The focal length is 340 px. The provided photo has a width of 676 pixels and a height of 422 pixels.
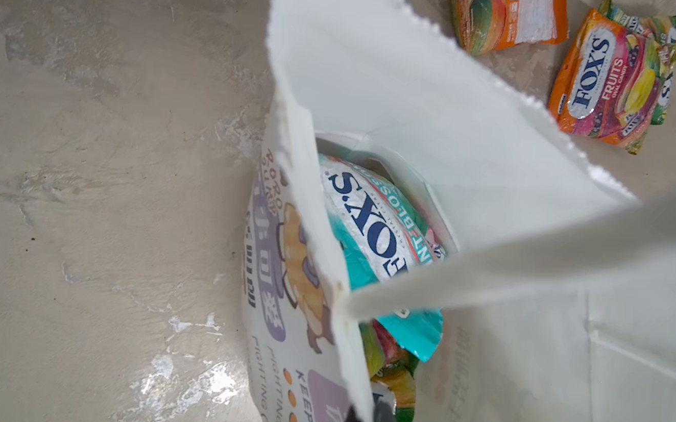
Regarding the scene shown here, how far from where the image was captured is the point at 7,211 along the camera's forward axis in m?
0.281

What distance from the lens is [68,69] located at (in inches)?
11.47

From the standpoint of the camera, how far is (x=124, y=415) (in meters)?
0.301

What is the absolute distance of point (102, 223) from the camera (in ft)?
0.973

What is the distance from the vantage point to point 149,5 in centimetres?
30.6

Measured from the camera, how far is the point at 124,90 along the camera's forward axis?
301 mm

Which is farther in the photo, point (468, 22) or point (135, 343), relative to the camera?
point (468, 22)

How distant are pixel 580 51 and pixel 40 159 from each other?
0.557m

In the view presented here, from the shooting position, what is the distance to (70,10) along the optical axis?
0.957ft

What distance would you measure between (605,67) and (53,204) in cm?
58.3

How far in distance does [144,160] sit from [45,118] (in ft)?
0.231

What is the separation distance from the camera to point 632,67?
15.70 inches

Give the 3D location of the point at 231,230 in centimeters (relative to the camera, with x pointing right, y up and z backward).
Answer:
(-9.6, -1.7, -32.2)

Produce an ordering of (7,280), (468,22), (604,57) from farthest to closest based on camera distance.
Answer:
1. (604,57)
2. (468,22)
3. (7,280)

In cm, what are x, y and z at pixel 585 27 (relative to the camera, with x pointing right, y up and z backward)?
(30.2, 20.9, -39.9)

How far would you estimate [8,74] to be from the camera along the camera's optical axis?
28.2 cm

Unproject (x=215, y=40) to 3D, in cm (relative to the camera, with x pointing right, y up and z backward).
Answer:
(-10.5, 13.9, -31.8)

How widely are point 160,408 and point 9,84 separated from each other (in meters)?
0.265

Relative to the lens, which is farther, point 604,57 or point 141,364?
point 604,57

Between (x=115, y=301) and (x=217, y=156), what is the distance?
0.461 feet

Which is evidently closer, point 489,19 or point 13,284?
point 13,284

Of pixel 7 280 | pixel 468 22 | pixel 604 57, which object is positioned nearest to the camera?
pixel 7 280

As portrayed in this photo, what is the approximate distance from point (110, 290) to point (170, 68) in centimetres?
18.0
